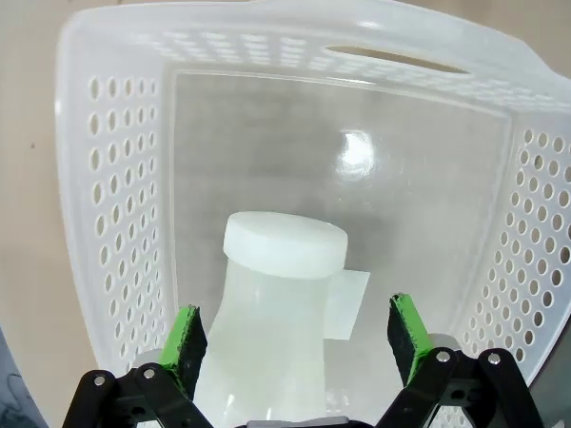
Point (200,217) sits 18 cm from the camera.
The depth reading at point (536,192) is 15 cm.
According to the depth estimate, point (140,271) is 15 cm from the camera.
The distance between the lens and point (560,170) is 13 cm.
